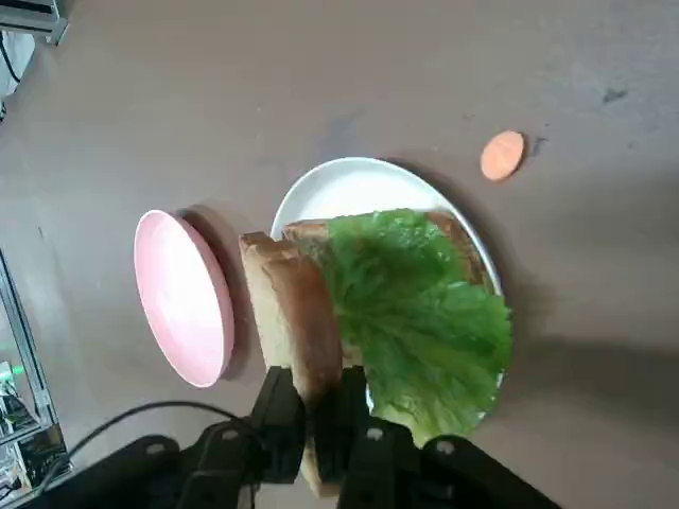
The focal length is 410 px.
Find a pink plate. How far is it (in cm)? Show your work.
Pixel: (183, 286)
Endpoints: (156, 210), (214, 383)
Apparent size = √((214 − 156)² + (383 − 210)²) = 182 px
Physical size ≈ 19.0 cm
Distance = focal length × physical size / apparent size = 410 × 19.0 / 182 = 42.8 cm
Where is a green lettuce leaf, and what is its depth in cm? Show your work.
Pixel: (432, 334)
Endpoints: (375, 213), (470, 431)
Apparent size = √((470 − 375)² + (431 − 213)²) = 238 px
Physical size ≈ 12.1 cm
Distance = focal length × physical size / apparent size = 410 × 12.1 / 238 = 20.8 cm
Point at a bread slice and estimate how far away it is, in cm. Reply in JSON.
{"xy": [298, 329], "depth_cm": 12.6}
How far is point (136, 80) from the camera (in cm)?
44.8
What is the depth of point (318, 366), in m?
0.127
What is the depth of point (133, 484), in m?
0.088
